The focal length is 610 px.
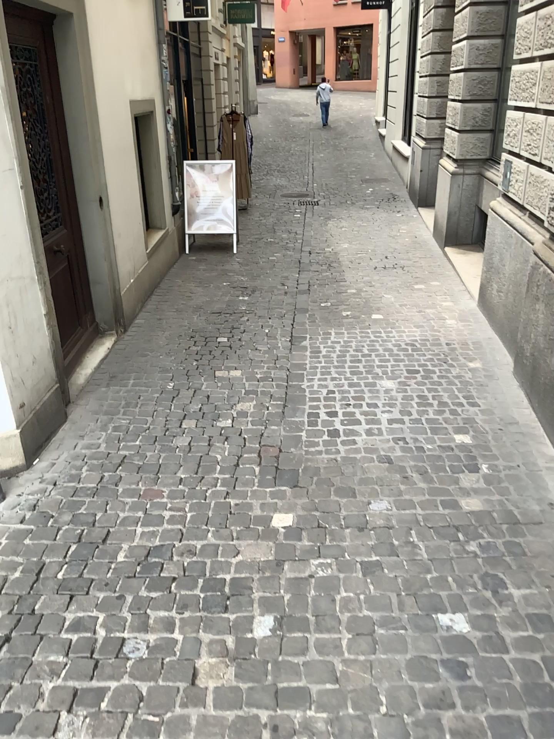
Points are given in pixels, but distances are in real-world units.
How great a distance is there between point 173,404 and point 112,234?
5.44 feet

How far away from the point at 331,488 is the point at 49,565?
51.4 inches

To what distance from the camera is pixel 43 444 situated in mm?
3240

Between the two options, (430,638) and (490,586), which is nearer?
(430,638)

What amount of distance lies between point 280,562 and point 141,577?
0.54m

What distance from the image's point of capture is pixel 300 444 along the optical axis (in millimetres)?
3381

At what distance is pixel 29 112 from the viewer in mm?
3615

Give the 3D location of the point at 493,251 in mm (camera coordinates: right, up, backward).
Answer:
(1694, 858, -4781)

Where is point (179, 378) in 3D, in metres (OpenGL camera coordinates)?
(-0.66, -0.11, -4.21)

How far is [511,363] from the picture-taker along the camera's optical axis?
4371mm

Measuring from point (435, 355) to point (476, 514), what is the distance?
1.95 m

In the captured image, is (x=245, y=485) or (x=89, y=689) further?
(x=245, y=485)

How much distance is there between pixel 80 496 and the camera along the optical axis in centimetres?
289

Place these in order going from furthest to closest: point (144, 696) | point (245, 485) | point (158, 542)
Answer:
point (245, 485), point (158, 542), point (144, 696)

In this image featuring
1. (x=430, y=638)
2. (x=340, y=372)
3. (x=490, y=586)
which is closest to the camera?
(x=430, y=638)

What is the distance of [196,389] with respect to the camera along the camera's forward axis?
4.04 meters

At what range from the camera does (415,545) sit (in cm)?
254

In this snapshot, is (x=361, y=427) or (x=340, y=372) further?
(x=340, y=372)

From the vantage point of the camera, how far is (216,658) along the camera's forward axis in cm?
200

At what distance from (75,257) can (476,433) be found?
2.90 metres

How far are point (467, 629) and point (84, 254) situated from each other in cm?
354

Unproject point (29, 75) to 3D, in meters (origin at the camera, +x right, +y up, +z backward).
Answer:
(-1.41, 1.64, -3.51)

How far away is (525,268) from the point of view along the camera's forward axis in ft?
13.9
